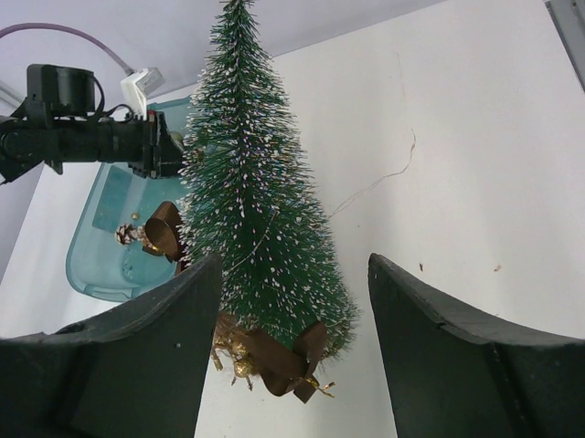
Q1. Is the gripper's aim off the tree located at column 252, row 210 by no more than 0.46 in?
A1. no

Q2. Tell me the distance from the camera to the tree.
A2. approximately 7.4 in

